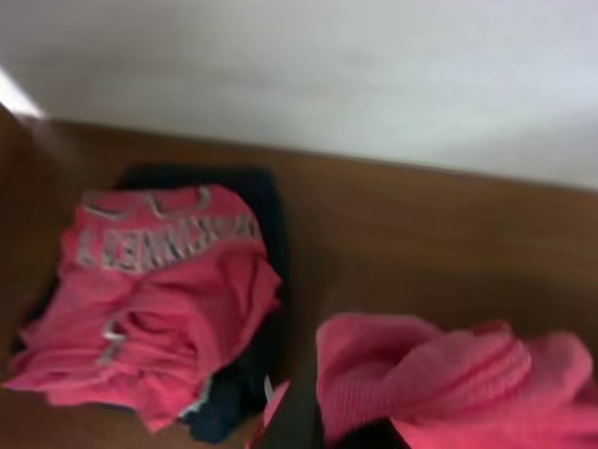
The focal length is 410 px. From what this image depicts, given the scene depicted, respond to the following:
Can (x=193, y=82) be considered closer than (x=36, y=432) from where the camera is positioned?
No

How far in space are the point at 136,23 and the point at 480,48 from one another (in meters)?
0.374

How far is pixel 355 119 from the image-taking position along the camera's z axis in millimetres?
517

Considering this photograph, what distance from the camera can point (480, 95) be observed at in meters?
0.432

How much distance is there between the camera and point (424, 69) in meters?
0.423

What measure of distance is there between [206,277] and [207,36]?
0.267 metres

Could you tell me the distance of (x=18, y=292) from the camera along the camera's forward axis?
538 millimetres

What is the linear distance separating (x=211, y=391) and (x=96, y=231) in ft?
0.697

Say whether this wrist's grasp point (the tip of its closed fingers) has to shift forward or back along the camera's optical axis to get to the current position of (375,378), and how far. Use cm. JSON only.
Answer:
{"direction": "back", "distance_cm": 1.7}

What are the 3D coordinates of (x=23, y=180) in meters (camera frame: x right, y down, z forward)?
(-0.402, -0.065, 0.626)

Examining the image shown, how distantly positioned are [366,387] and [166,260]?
392 millimetres

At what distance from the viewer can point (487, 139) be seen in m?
0.489

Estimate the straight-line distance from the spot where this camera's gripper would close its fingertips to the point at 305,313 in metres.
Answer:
0.395

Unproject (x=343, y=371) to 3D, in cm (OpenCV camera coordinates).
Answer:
(0.9, 2.9, 8.0)

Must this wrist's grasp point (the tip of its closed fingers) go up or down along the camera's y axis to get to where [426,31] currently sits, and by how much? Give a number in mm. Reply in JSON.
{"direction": "up", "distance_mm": 222}

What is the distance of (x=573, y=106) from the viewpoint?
413 millimetres

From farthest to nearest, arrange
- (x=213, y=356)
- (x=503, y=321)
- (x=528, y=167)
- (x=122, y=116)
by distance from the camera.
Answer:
(x=122, y=116) > (x=528, y=167) > (x=503, y=321) > (x=213, y=356)

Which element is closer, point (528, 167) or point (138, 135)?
point (528, 167)

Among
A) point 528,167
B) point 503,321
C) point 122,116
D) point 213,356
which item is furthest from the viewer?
point 122,116

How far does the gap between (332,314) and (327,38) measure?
30.8cm

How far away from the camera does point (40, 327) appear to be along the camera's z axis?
434 millimetres

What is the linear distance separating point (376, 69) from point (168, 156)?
0.339m

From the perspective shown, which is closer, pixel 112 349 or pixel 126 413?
pixel 112 349

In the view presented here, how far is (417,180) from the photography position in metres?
0.554

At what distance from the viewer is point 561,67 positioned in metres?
0.378

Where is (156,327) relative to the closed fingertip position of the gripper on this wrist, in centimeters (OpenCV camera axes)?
(-14.0, 6.3, 29.6)

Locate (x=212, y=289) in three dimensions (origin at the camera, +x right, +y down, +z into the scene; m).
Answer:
(-0.085, 0.065, 0.410)
